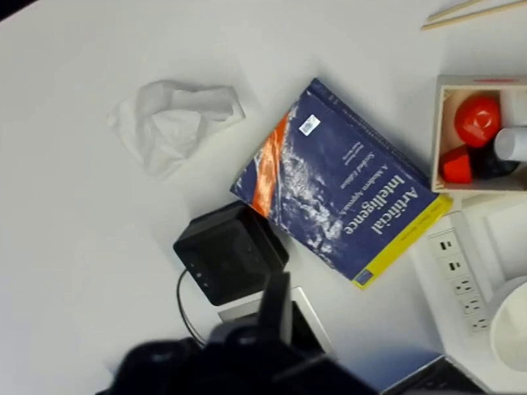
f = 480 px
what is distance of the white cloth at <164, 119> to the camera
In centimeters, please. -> 66.0
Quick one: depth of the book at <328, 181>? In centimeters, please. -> 66.1
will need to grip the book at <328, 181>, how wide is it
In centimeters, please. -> 25.3
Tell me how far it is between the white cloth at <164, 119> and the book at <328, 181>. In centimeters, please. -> 24.3
